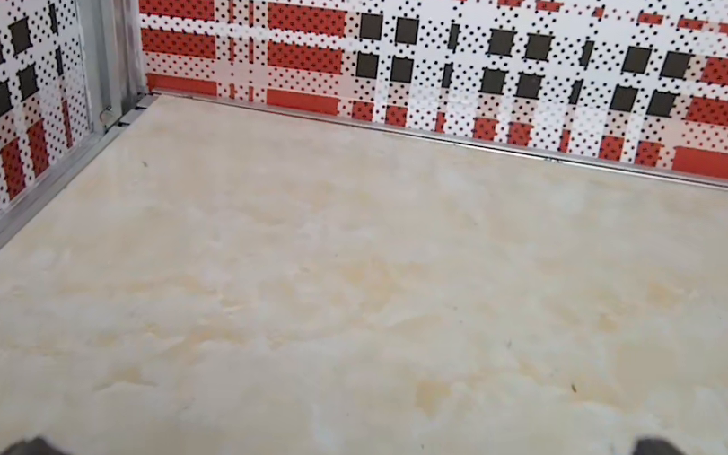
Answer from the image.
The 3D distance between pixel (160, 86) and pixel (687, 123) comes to forty-eight centimetres.
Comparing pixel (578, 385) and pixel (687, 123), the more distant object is pixel (687, 123).
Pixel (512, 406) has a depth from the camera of thirty-one centimetres.
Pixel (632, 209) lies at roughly forty-six centimetres from the camera.
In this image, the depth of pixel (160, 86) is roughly fifty-six centimetres.
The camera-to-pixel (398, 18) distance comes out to fifty centimetres.
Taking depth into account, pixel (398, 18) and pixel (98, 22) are twenty-six centimetres apart.
